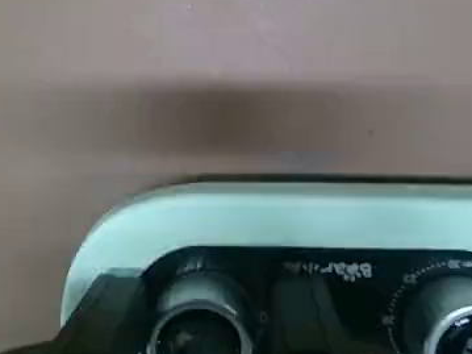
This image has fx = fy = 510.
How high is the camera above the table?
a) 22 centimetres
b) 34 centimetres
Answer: a) 22 centimetres
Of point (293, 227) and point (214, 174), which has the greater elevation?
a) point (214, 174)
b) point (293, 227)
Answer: b) point (293, 227)
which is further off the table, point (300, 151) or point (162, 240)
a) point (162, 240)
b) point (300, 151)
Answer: a) point (162, 240)
